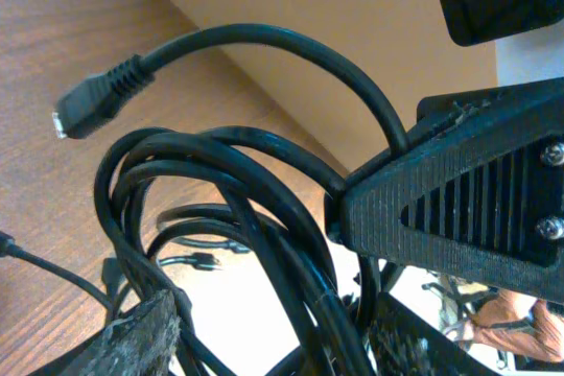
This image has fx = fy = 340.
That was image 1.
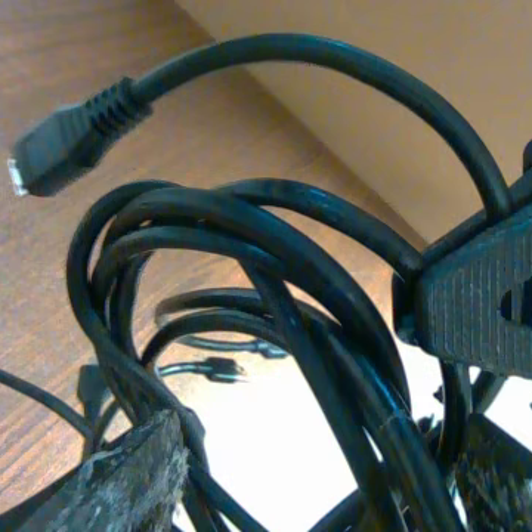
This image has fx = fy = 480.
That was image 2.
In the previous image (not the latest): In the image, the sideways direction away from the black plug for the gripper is right.
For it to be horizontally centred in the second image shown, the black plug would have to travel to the right.
